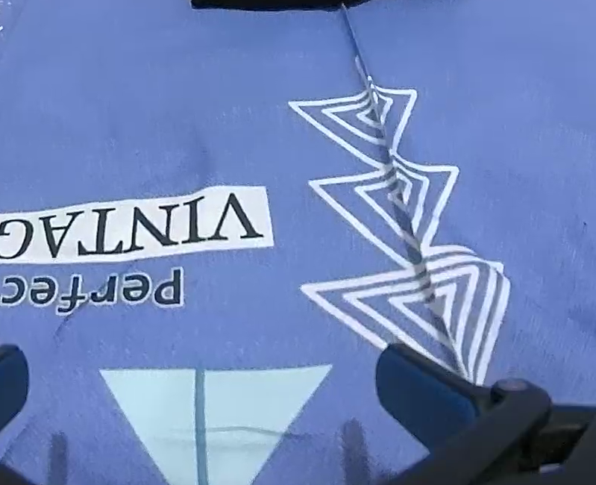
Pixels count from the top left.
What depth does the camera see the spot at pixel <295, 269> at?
0.231 metres
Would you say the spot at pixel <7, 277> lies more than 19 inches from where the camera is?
no
